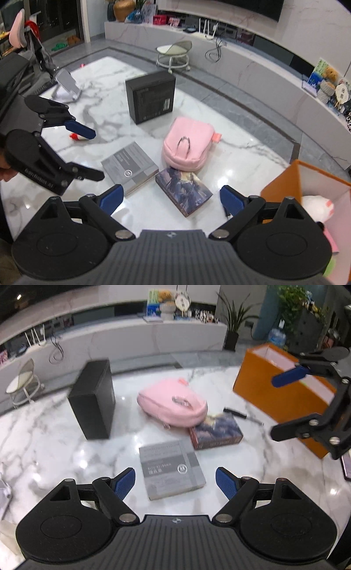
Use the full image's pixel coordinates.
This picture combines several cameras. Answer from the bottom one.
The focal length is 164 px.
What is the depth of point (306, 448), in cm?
29.1
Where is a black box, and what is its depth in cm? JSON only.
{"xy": [94, 399], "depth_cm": 19.0}
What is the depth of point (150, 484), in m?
0.206
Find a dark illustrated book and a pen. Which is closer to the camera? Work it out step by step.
Dark illustrated book: at (217, 430), depth ≈ 26.5 cm
Pen: at (241, 415), depth ≈ 32.2 cm
Compare the depths: 26.5 < 32.2
Closer: dark illustrated book
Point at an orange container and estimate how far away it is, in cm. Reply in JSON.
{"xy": [283, 394], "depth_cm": 28.8}
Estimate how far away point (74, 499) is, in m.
0.066
